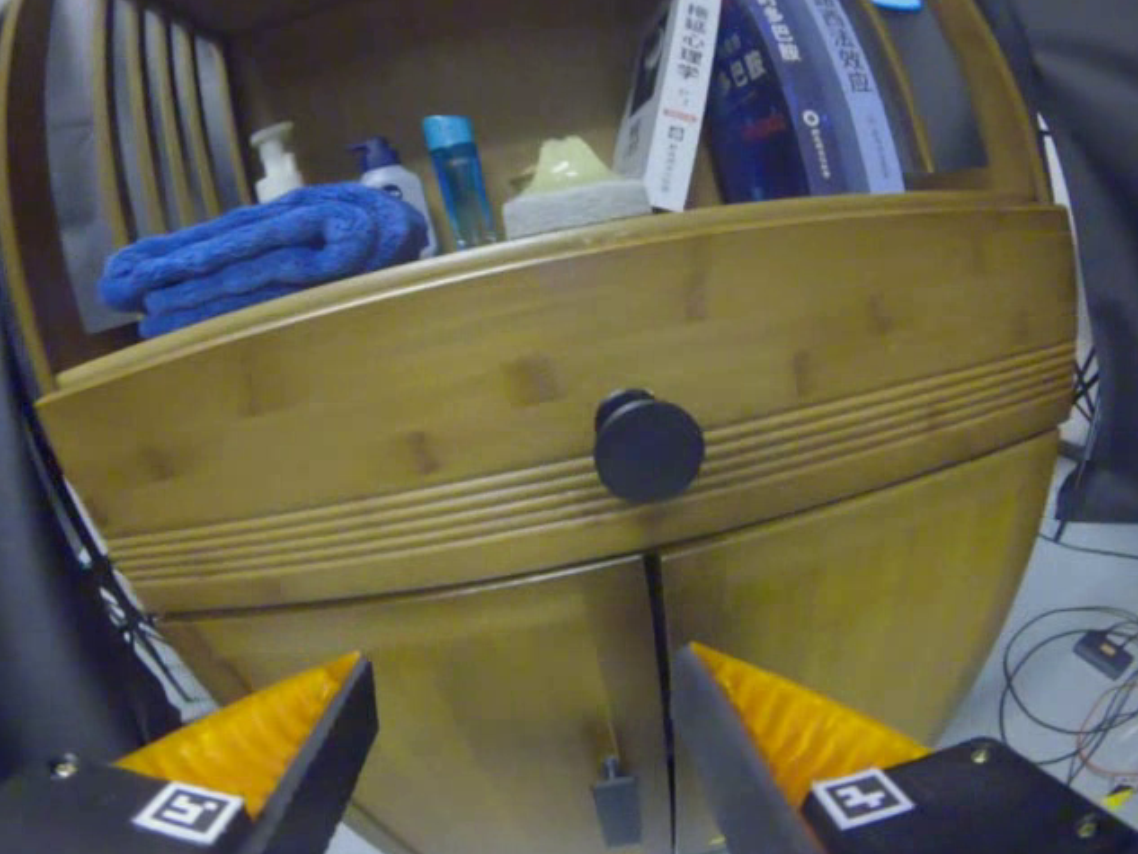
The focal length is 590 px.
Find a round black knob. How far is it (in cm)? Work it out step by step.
Location: (648, 444)
Edge pixels: (594, 446), (705, 446)
Size in the image = 705 − 594 = 111 px
True size ≈ 4.0 cm
Distance = focal length × true size ÷ size in the image = 590 × 4.0 ÷ 111 = 21.3 cm
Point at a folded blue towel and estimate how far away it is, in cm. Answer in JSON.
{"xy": [259, 254], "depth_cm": 25.9}
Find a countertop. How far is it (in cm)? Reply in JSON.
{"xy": [619, 234], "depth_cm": 20.7}
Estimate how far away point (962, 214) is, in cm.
19.7
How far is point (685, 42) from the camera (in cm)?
32.0
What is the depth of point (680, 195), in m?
0.367
